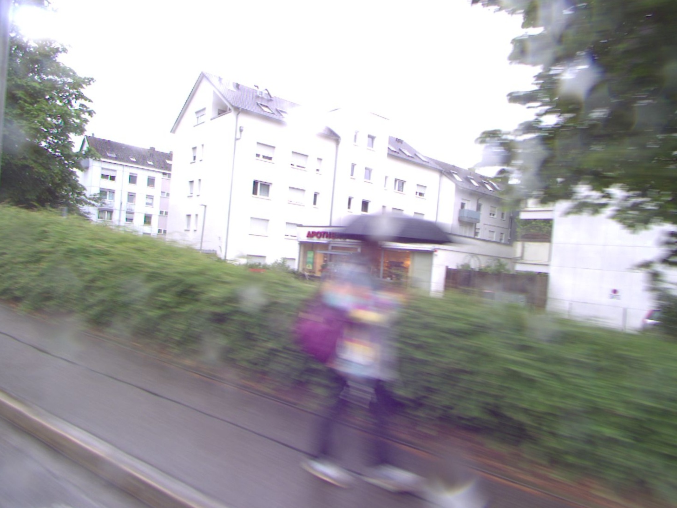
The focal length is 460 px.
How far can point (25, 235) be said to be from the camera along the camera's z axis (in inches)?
292

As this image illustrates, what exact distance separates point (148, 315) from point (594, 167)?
16.4 feet

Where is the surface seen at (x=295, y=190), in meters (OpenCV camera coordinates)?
(-3.65, -5.16, 38.83)

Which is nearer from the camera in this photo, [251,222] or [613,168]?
[613,168]

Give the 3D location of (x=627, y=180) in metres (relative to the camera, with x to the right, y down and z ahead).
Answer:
(2.84, -0.69, 4.56)

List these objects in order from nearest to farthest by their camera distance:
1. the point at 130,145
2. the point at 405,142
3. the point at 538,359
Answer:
the point at 405,142, the point at 538,359, the point at 130,145

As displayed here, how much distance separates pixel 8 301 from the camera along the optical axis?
22.1 ft

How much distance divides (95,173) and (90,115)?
43883 mm

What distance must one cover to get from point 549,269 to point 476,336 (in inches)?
868

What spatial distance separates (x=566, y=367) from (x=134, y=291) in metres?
4.83

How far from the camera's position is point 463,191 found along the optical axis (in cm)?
5026

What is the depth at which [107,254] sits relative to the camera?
6395 millimetres

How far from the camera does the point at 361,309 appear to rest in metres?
2.65

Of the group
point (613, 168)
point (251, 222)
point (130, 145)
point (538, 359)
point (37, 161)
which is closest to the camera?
point (538, 359)

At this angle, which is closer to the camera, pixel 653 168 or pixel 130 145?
pixel 653 168

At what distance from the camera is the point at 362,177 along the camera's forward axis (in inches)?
1635

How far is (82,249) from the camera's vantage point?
6527 millimetres

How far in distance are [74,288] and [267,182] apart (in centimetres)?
3157

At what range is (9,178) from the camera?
22523 mm

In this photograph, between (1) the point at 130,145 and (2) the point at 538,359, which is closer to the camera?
(2) the point at 538,359

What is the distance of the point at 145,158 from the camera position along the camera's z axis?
70767mm

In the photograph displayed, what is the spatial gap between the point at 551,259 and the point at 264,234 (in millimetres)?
21594

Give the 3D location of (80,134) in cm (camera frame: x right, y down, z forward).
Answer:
(-1386, -617, 2455)
